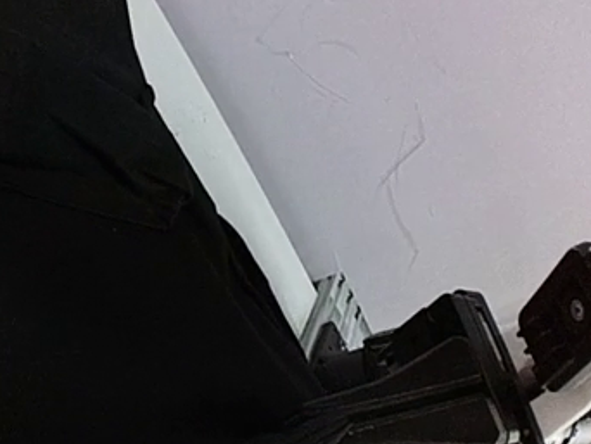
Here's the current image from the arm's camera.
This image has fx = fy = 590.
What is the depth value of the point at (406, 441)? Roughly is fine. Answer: Roughly 20 centimetres from the viewpoint.
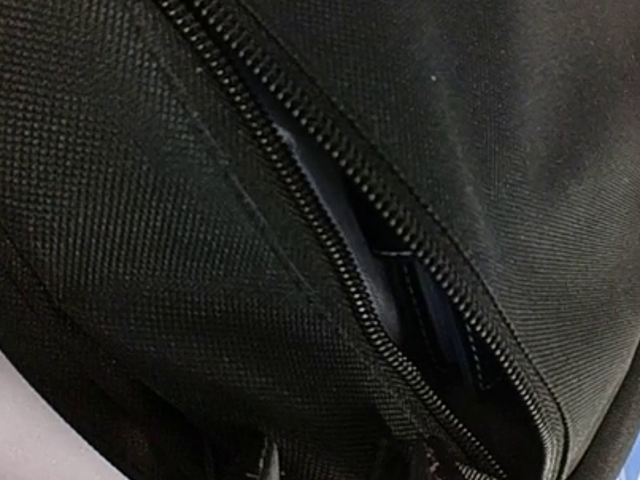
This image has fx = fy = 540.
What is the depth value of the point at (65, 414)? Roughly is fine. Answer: Roughly 9 centimetres from the viewpoint.
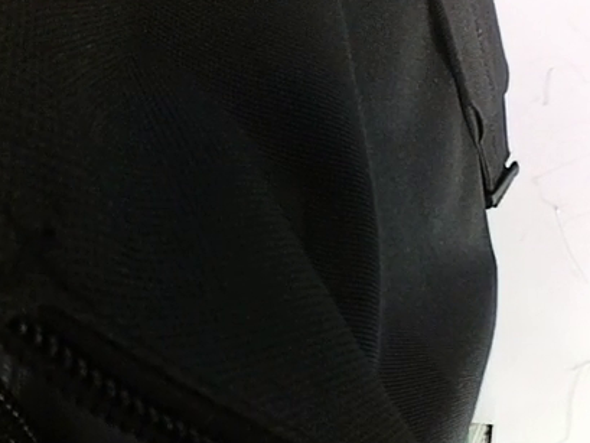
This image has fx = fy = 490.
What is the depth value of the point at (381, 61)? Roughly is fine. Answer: Roughly 16 centimetres from the viewpoint.
